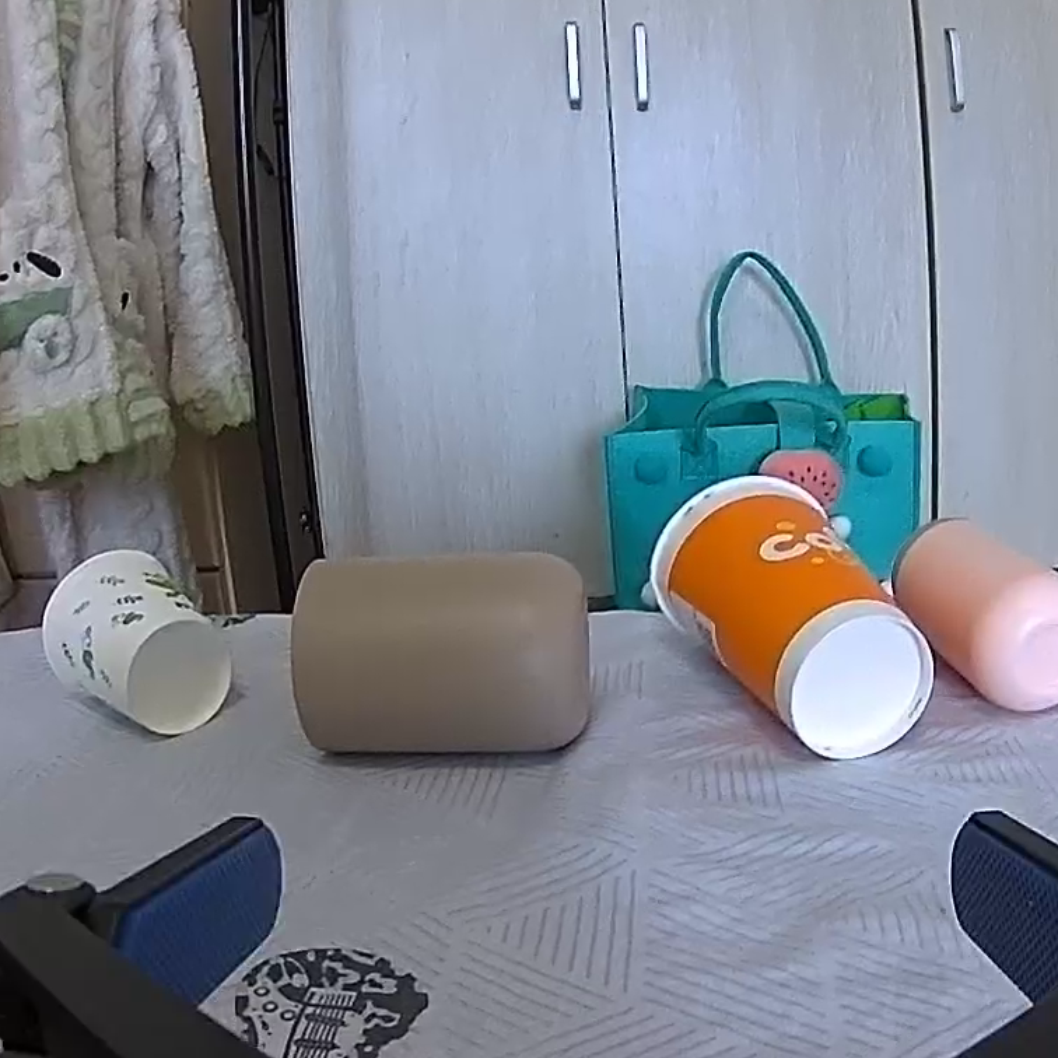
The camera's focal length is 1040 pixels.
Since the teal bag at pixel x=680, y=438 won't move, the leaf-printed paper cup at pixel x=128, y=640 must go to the right in the image to meet it.
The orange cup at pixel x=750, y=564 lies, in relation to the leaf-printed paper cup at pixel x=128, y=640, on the right side of it in the image.
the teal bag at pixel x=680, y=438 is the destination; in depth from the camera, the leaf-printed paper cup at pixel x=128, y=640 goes farther
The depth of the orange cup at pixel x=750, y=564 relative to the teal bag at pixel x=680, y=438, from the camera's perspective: closer.
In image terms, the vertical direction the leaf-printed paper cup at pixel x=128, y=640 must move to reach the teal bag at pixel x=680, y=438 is up.
